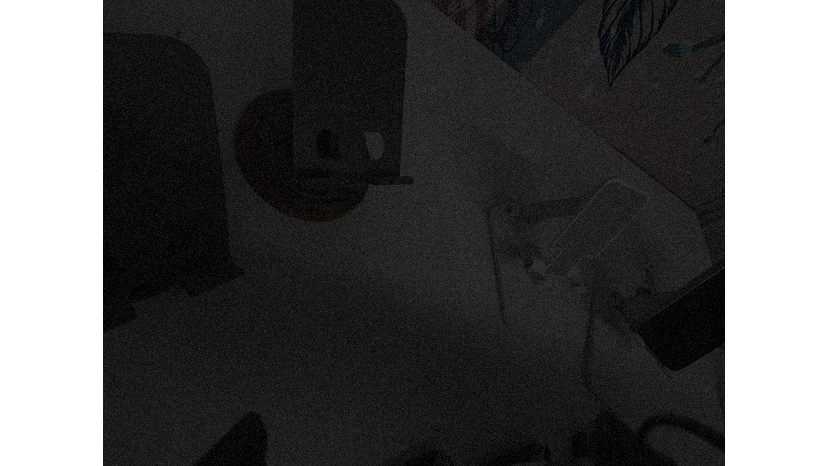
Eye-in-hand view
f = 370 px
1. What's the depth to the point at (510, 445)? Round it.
about 11 in
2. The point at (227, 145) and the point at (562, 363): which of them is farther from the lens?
the point at (562, 363)
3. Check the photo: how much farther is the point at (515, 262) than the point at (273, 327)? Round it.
about 5 in
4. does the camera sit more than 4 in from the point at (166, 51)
yes
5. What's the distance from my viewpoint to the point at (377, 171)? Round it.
about 9 in
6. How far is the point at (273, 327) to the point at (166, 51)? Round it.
about 5 in
